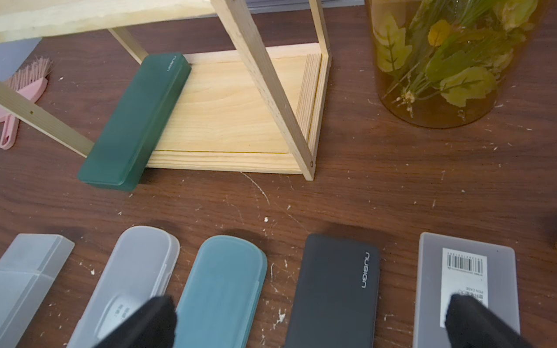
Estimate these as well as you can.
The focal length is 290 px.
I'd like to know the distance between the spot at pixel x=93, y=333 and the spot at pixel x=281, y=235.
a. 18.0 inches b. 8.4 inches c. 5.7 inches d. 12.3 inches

b

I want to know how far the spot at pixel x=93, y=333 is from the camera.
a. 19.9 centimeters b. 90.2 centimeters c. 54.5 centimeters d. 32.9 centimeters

d

